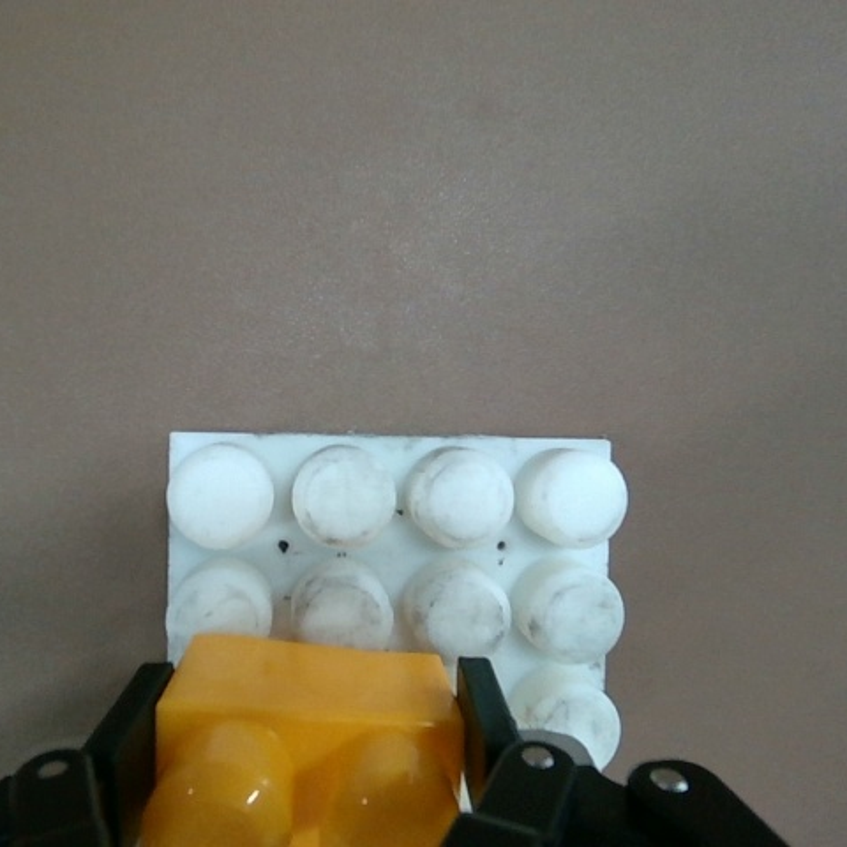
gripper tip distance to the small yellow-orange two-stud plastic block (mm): 28
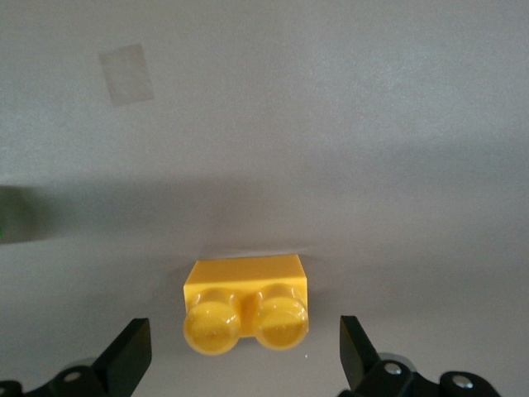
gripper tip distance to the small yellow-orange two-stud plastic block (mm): 14
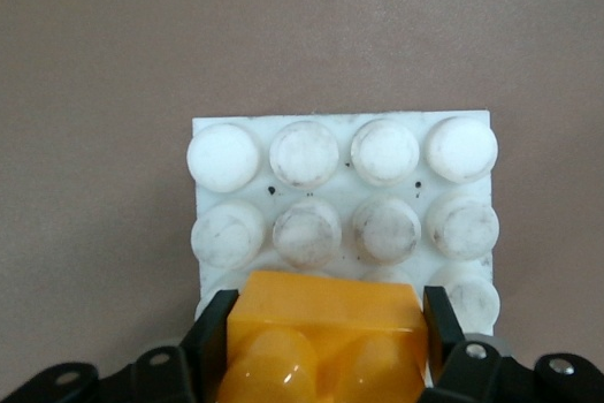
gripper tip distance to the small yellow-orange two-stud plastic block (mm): 30
